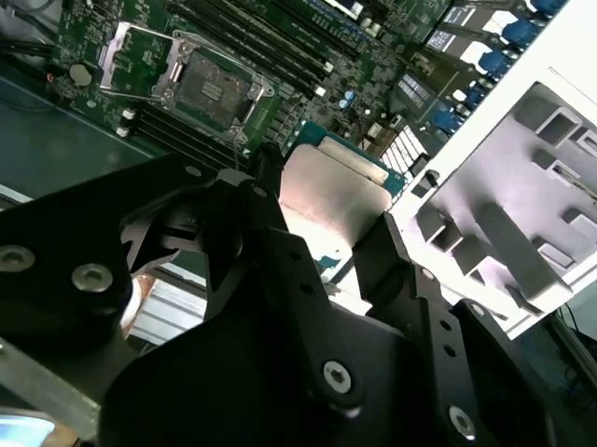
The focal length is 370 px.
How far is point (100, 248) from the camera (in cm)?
7.0
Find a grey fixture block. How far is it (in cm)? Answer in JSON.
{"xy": [542, 286], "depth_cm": 30.7}
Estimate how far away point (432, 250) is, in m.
0.462
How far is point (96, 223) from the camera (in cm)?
7.5
